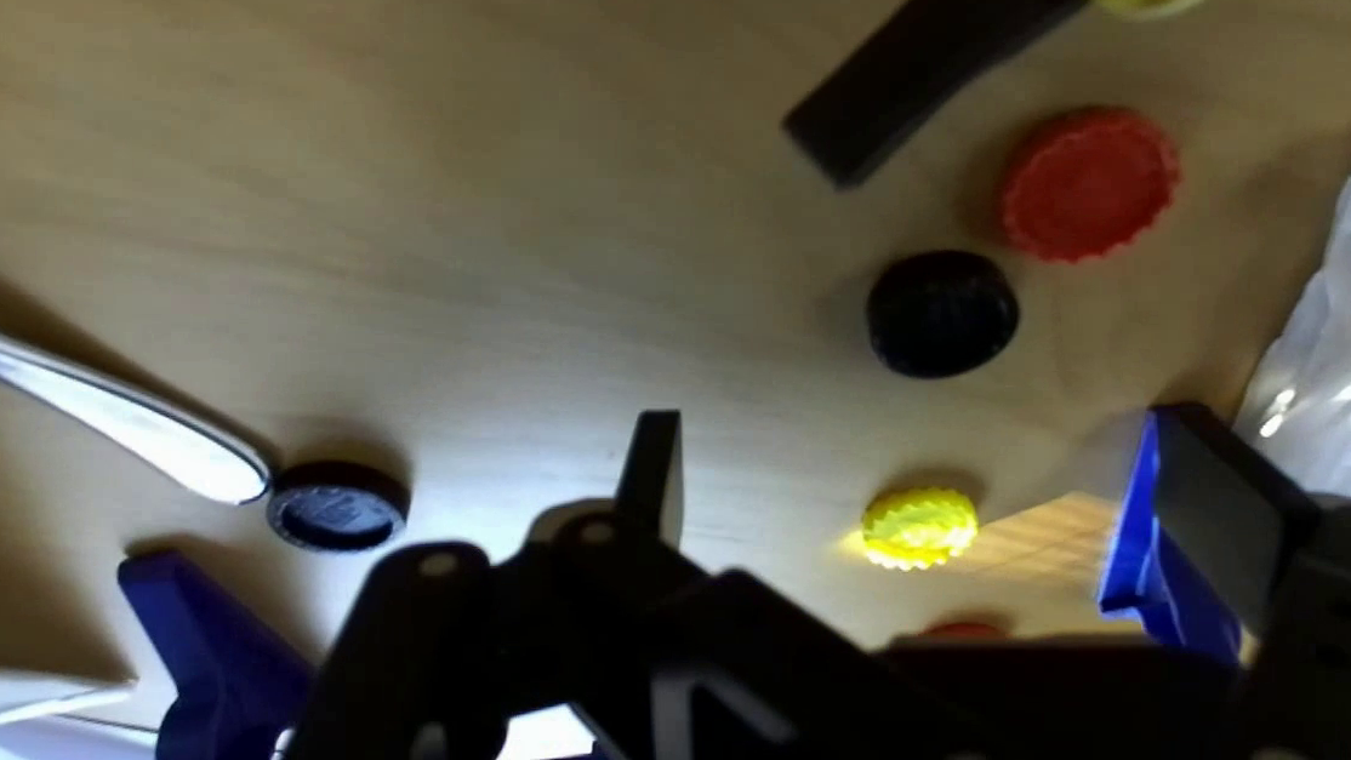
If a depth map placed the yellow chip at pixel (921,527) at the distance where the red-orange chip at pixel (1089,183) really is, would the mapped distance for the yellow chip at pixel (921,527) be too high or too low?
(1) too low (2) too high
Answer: (1) too low
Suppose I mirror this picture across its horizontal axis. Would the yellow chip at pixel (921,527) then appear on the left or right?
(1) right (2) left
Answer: (1) right
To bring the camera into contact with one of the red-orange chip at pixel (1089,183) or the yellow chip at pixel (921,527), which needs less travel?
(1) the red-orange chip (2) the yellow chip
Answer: (1) the red-orange chip
